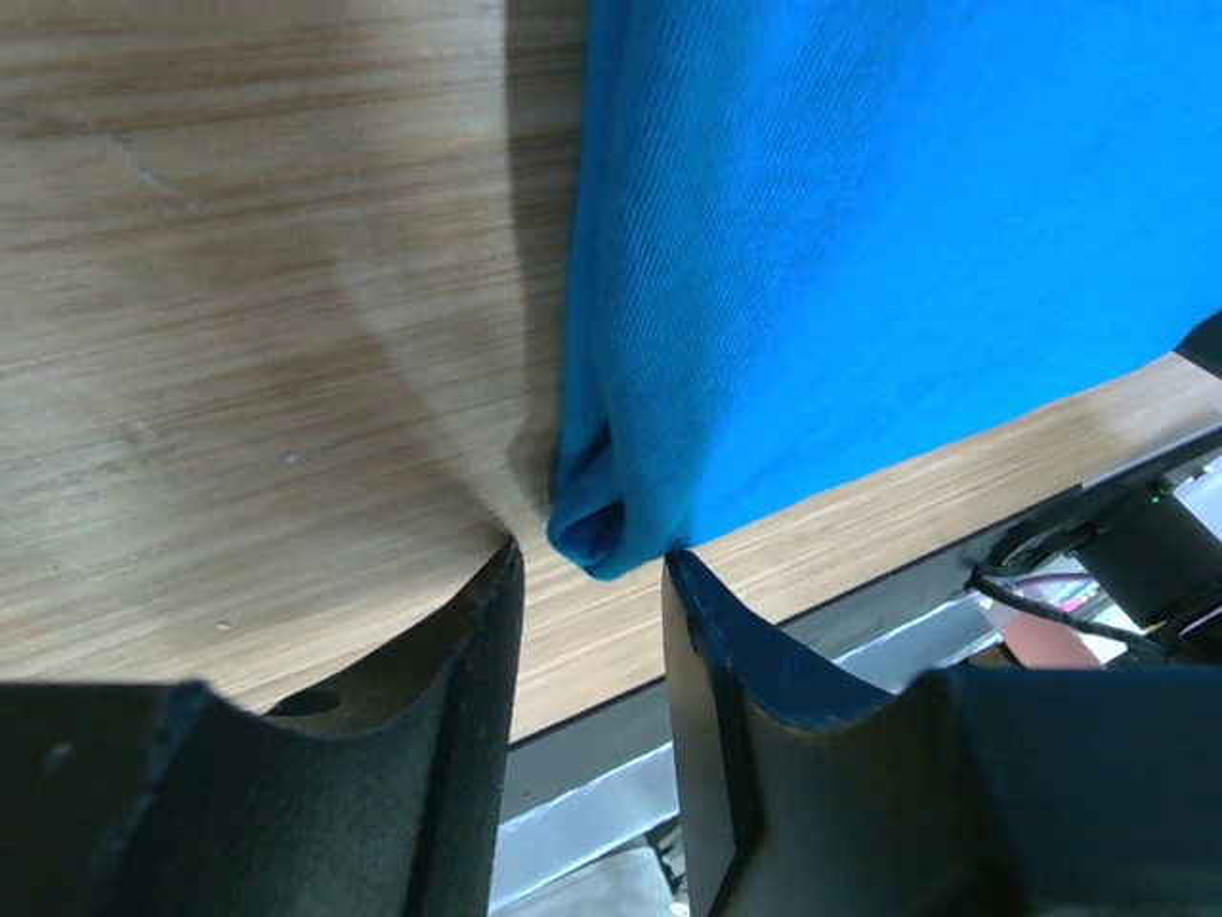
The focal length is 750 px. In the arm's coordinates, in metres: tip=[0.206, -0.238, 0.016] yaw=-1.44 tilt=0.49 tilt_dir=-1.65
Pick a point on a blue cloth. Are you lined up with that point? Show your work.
Blue cloth: at (875, 228)
Going straight down, the gripper lands at: (595, 554)
Error right in the picture: about 0.042 m
Error up in the picture: about 0.067 m
Picture right, in the arm's axes = (cos(yaw), sin(yaw)) = (cos(-1.44), sin(-1.44)) = (0.130, -0.991)
Picture up, in the arm's axes = (-sin(yaw), cos(yaw)) = (0.991, 0.130)
Move = error right * picture right + error up * picture up = 0.042 * (0.130, -0.991) + 0.067 * (0.991, 0.130) = (0.072, -0.033) m
Target = tip + move = (0.206, -0.238) + (0.072, -0.033) = (0.278, -0.271) m
Distance to move = sqrt(0.072^2 + (-0.033)^2) = 0.079 m
Lined up (within 0.02 m)? 0.079 >= 0.02, so no
